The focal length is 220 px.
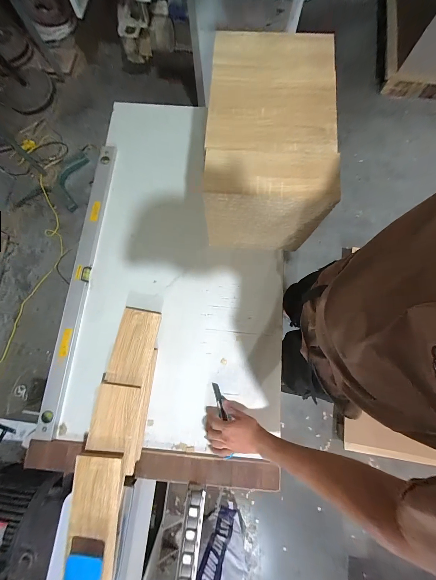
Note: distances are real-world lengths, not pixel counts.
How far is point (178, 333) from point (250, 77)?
0.705 metres

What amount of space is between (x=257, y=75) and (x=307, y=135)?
19.6cm

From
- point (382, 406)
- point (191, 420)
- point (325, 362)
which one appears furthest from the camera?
point (191, 420)

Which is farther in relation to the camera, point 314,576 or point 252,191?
point 314,576

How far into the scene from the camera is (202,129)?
3.022 ft

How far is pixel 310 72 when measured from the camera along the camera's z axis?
54.5 centimetres

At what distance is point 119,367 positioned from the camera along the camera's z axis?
2.111 feet

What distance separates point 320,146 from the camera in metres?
0.512

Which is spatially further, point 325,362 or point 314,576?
point 314,576

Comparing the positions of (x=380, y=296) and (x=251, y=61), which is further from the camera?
(x=251, y=61)

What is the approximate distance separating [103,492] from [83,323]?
45.2 cm

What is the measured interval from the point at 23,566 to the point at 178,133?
1.495m

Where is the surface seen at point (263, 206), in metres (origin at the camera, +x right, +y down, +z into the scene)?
(0.107, -0.197, 0.523)

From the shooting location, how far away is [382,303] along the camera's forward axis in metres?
0.340

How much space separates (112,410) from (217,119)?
76.9cm

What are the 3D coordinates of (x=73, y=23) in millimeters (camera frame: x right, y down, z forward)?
(-1030, -1896, 1578)

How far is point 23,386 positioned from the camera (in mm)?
1400

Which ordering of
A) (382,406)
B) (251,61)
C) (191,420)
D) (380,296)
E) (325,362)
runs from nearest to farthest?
(380,296), (382,406), (325,362), (251,61), (191,420)

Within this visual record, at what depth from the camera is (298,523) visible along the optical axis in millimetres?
1374

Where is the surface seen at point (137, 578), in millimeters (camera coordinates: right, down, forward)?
(-337, 1212, 931)

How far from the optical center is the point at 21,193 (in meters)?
1.594

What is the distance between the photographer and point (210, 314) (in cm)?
72.8

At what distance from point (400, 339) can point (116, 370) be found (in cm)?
65.8
